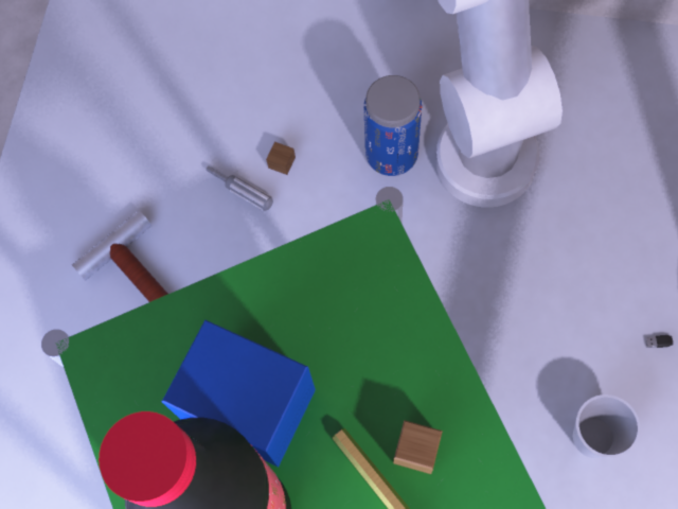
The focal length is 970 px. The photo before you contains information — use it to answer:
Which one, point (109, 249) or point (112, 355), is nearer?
point (112, 355)

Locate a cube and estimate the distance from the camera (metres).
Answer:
(417, 446), 0.529 metres

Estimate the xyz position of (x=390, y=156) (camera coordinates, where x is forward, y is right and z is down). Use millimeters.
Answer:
(1211, 64, -122)

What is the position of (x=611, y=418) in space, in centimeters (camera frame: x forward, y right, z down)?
(112.8, 31.6, 19.0)

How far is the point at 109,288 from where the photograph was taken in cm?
123.6

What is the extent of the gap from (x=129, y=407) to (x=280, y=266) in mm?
122

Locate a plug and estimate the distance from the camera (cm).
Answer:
[659,341], 117.4 cm

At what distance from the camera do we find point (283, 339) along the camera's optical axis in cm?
57.5

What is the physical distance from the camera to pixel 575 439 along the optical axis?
111.4cm

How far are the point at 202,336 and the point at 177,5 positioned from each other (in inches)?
37.89

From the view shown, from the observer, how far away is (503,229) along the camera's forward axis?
1.240m

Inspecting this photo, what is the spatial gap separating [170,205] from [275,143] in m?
0.162

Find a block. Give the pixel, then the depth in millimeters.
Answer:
(242, 389), 504 millimeters

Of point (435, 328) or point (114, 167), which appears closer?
point (435, 328)

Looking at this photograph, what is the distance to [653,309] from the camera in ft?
3.926

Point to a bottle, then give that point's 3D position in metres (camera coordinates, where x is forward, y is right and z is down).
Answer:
(186, 466), at (0.326, -0.051, 0.071)

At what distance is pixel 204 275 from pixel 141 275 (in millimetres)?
80

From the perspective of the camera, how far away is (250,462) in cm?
40.6

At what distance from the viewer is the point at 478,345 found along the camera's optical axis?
3.906ft

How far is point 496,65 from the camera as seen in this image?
1.038m

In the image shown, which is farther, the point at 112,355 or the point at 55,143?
the point at 55,143
